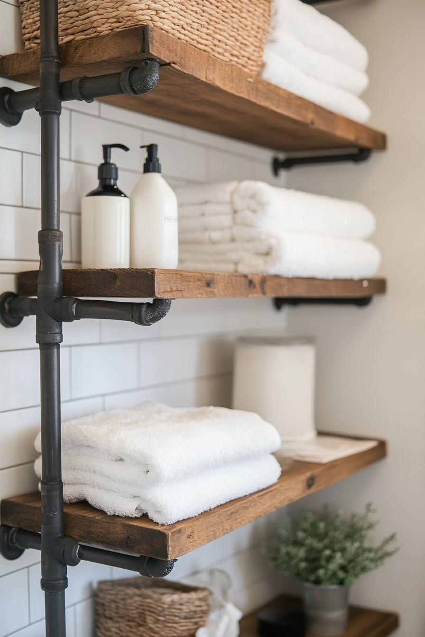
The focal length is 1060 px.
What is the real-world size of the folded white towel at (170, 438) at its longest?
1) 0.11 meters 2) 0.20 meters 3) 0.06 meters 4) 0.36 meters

4) 0.36 meters

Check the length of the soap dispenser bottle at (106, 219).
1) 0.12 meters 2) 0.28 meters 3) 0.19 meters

3) 0.19 meters

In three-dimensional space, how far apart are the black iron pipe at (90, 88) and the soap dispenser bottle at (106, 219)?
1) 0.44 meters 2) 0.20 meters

2) 0.20 meters

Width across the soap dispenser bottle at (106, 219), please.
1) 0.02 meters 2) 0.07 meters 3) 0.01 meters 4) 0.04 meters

2) 0.07 meters

